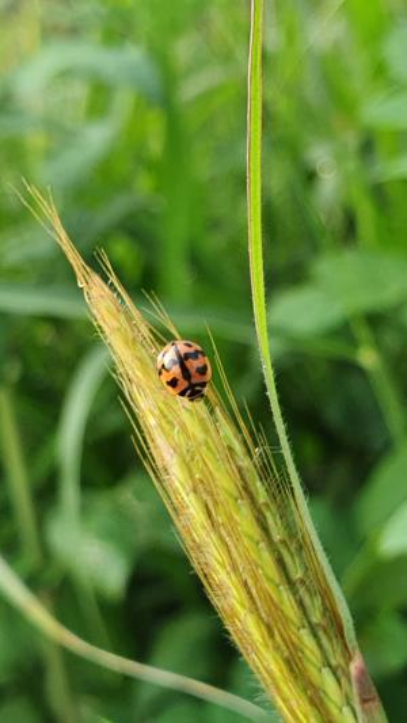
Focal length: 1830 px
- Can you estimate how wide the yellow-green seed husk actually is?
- approximately 11 mm
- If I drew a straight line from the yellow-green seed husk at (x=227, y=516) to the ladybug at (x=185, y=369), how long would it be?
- approximately 16 mm
